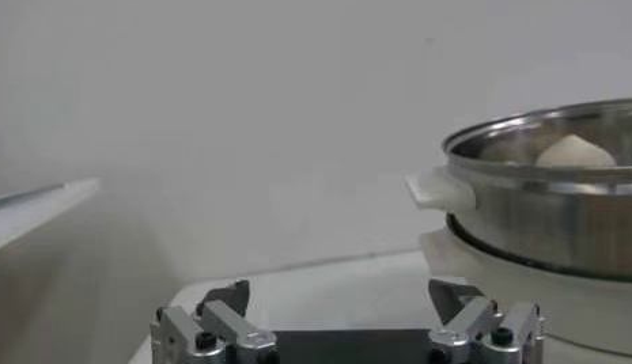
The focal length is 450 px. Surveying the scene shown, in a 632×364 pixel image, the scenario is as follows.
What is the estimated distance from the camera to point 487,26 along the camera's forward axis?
64.6 cm

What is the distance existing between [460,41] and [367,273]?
14.55 inches

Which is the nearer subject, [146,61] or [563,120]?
[563,120]

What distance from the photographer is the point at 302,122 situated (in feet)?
2.26

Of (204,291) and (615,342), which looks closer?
(615,342)

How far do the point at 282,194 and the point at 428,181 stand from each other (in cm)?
36.6

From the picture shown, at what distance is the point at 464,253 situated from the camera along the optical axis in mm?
368

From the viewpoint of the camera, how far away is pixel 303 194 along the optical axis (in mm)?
715

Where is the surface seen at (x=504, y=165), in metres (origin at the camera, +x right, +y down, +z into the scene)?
(0.130, -0.012, 0.305)

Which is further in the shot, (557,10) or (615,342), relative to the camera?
(557,10)

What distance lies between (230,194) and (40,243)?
0.34 metres

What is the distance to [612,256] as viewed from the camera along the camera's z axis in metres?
0.27

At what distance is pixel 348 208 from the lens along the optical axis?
718 millimetres

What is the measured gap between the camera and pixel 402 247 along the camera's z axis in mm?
731

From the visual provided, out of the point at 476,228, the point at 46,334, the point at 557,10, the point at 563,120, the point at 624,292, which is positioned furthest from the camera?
the point at 46,334

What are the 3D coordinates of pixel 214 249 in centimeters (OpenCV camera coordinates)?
(-16.9, 11.2, 74.2)

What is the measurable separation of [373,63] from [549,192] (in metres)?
0.43

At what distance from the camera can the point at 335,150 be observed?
696mm

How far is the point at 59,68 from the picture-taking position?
2.230ft

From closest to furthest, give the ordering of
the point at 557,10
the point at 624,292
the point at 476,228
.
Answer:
1. the point at 624,292
2. the point at 476,228
3. the point at 557,10

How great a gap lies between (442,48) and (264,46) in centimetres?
26.3

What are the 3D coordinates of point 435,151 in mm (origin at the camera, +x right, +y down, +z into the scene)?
(185, -47, 692)

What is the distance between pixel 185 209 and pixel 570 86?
0.62 metres
